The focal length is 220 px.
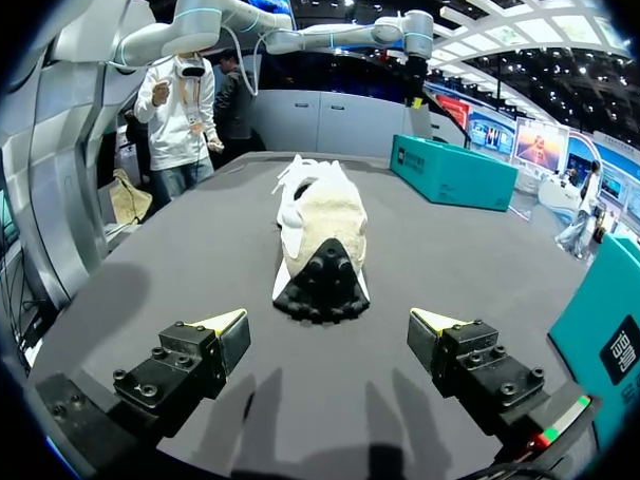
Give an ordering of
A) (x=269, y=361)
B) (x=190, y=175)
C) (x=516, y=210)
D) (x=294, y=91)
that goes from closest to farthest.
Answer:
(x=269, y=361), (x=516, y=210), (x=190, y=175), (x=294, y=91)

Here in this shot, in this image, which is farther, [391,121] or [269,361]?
[391,121]

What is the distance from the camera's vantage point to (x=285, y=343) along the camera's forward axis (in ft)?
0.564

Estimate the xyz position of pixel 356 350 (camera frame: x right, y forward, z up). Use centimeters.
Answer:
(2.9, 16.8, -9.2)

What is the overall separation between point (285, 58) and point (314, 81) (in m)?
0.488

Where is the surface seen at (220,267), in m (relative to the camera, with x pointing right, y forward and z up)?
(-0.122, 0.253, -0.034)

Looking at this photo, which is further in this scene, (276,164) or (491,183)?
(276,164)

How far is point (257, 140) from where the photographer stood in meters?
2.396

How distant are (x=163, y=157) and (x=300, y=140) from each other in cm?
177.0

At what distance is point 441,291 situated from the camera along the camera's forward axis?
0.229 metres

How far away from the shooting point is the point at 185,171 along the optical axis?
42.54 inches

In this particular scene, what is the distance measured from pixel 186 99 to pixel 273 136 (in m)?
1.566

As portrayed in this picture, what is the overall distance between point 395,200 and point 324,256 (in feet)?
1.267

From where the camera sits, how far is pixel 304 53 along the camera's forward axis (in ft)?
6.478

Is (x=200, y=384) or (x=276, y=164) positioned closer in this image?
(x=200, y=384)

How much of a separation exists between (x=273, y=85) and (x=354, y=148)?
1.275 meters

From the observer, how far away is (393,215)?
41.0cm

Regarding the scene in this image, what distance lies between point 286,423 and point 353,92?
2877 mm

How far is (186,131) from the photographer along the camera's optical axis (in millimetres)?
957

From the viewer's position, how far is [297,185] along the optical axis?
0.217 m

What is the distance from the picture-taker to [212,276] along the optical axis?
0.777ft

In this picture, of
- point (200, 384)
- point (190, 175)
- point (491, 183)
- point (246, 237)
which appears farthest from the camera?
point (190, 175)

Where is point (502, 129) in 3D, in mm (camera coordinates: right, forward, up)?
(4436, 3595, 2698)
